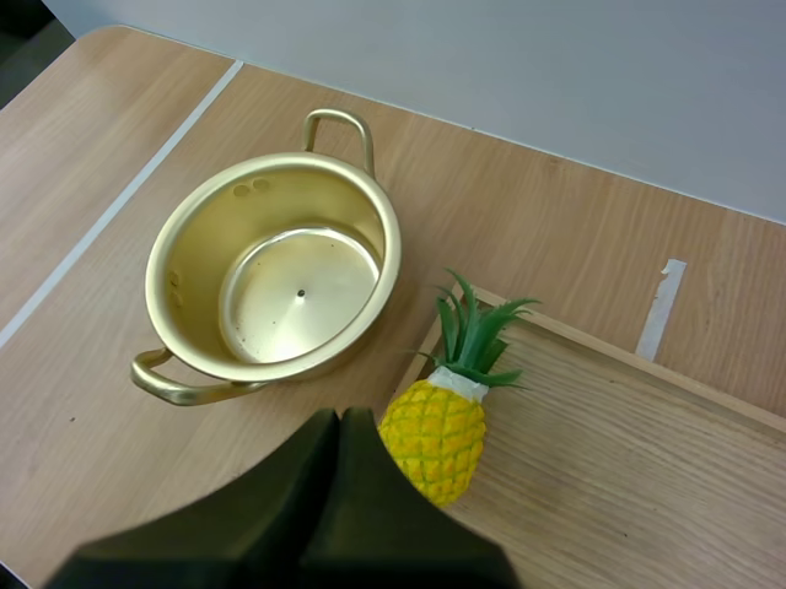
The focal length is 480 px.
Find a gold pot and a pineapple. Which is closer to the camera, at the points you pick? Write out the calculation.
Gold pot: at (274, 264), depth ≈ 37.5 cm
Pineapple: at (432, 428), depth ≈ 24.4 cm
Comparison: 24.4 < 37.5
Answer: pineapple
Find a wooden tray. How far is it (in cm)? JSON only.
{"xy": [626, 475], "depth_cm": 27.7}
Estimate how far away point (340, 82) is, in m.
0.449
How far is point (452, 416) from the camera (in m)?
0.247
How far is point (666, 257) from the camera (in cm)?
34.2
